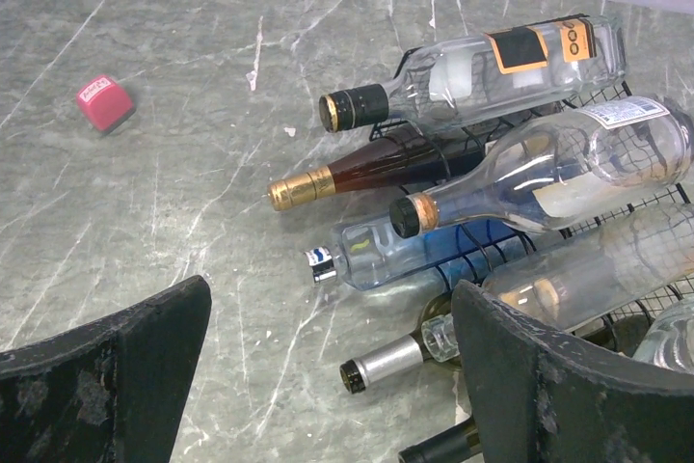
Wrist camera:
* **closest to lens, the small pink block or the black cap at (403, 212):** The black cap
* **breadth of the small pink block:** 4.4 cm
